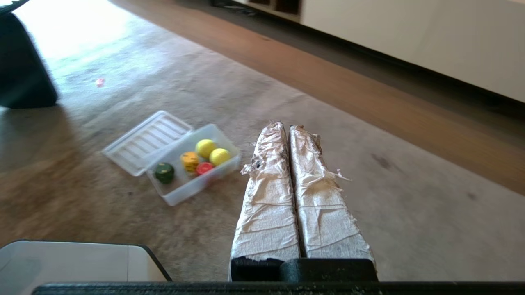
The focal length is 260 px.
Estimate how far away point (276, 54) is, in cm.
140.0
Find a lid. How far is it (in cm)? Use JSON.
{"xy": [133, 150], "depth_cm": 93.9}
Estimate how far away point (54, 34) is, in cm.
148.6
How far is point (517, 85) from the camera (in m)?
0.985
